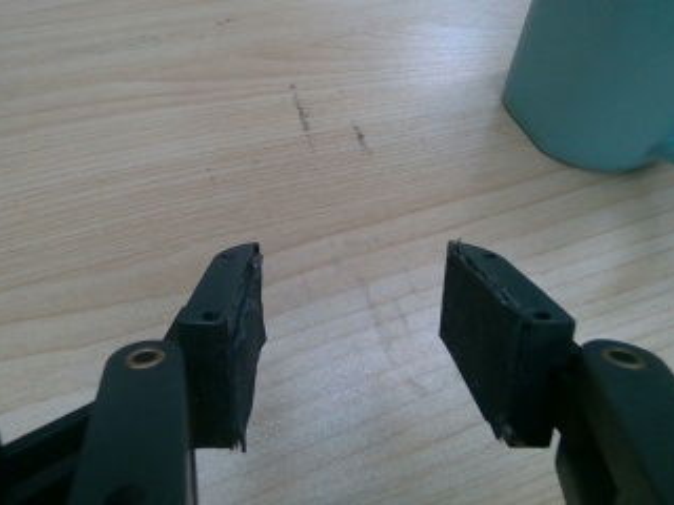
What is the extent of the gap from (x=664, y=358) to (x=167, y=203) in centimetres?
18.2

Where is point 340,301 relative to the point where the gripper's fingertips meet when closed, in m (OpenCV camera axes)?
(-0.001, 0.010, 0.045)

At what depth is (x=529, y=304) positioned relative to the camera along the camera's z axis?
3.05 inches

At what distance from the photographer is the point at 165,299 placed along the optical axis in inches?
6.08

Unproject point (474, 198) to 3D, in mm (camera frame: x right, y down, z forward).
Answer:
(54, -21, 184)

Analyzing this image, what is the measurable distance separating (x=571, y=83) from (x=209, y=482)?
0.595ft

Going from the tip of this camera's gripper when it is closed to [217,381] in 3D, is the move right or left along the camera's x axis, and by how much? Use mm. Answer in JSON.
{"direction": "left", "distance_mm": 21}

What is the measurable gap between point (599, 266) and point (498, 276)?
107mm

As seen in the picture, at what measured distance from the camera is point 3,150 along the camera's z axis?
17.9cm

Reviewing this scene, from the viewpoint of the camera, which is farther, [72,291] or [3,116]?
[3,116]

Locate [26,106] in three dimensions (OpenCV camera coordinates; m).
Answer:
(-0.137, -0.065, 0.192)

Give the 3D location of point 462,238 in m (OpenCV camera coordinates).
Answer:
(0.046, -0.005, 0.175)

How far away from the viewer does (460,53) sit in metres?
0.227

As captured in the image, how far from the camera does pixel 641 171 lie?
196 mm

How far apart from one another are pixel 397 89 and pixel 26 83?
0.170 meters

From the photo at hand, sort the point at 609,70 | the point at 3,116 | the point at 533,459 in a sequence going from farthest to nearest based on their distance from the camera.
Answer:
the point at 3,116
the point at 609,70
the point at 533,459

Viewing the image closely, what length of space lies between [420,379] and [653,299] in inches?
3.54

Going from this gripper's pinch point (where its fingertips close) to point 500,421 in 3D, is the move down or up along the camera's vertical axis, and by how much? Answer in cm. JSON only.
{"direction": "down", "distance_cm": 2.2}

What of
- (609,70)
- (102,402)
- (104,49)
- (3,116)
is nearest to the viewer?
(102,402)

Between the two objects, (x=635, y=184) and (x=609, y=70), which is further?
(x=635, y=184)

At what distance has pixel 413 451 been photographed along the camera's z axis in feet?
0.448

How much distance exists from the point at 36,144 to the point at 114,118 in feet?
0.109

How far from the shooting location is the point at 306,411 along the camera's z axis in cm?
14.0

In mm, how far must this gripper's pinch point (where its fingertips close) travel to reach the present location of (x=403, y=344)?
50

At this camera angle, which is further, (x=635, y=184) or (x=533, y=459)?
(x=635, y=184)

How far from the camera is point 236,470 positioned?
0.130m

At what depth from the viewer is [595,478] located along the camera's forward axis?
66 millimetres
